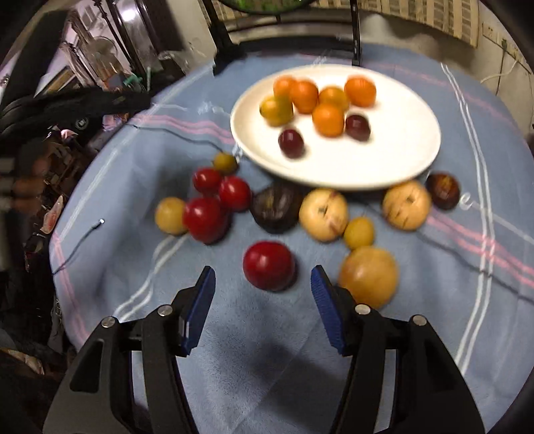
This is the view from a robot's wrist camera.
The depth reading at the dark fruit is 17 centimeters.
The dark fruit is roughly 4 centimeters across.
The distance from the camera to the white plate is 17 centimeters.
